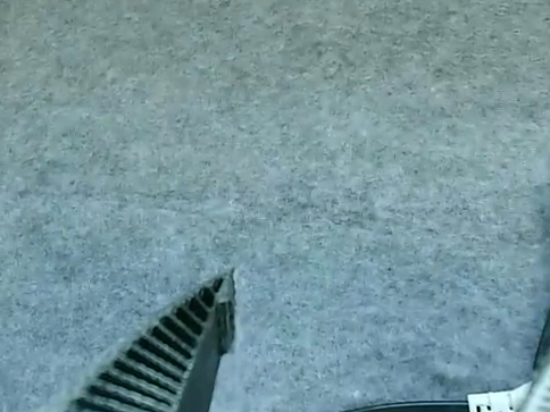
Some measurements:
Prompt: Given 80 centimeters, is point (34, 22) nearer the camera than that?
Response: yes

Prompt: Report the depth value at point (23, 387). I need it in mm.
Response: ~220 millimeters

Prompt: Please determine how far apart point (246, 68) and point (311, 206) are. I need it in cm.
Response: ~10 centimeters

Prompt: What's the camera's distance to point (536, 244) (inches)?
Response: ~9 inches

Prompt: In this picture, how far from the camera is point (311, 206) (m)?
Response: ~0.24 meters

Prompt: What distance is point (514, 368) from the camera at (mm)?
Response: ~200 millimeters

